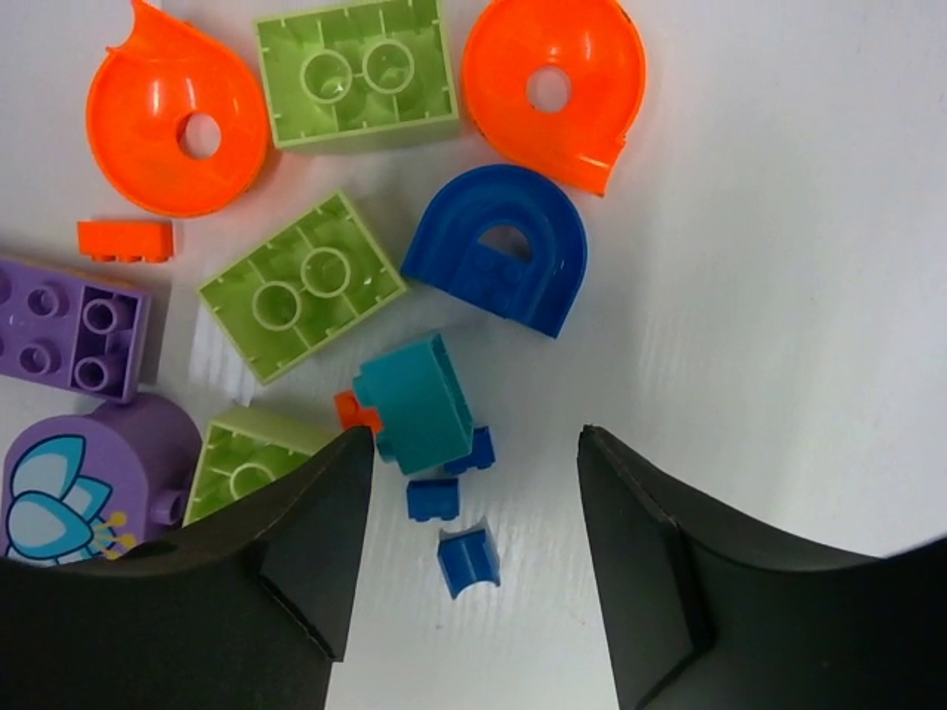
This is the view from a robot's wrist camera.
Prompt: how far ahead of the gripper tips is the studded lime green brick at (355, 67) along its axis
No need to be exact. Don't use digits.
Response: three inches

Prompt: How far in the gripper's pointing direction does the purple studded brick at (74, 333) lie beyond the fingertips? No need to be exact. Don't use digits.
Response: one inch

Prompt: Do I correct left or right to get aligned with the boxy teal brick at (415, 403)?
Response: left

Prompt: Estimate the left/right move needed to align the gripper with the purple studded brick at (74, 333). No need to be exact. Don't use digits.
Response: four inches left

Prompt: Please say if the studded lime green brick at (355, 67) is on the left or right of the tool.
Response: left

